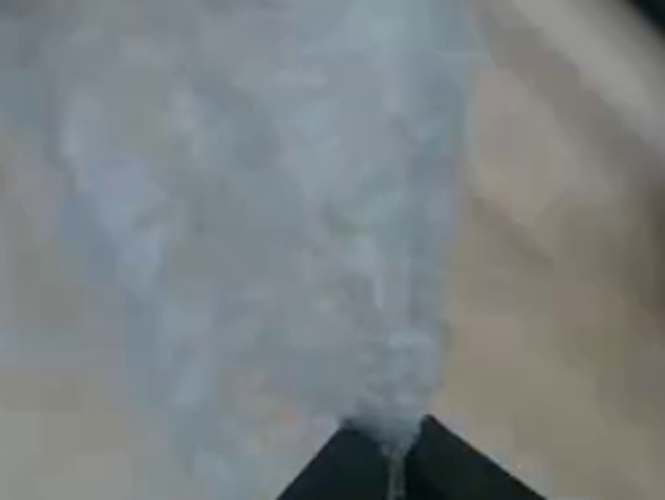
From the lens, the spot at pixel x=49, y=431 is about 273 mm away.
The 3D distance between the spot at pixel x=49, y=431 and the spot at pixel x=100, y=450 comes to 17 mm.
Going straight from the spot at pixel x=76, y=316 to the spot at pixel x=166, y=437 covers 51 mm.
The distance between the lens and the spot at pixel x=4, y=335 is 280 mm.
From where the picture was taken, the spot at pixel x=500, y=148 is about 374 mm away.
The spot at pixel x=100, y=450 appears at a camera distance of 277 mm.
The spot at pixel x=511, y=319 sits 346 mm from the camera.
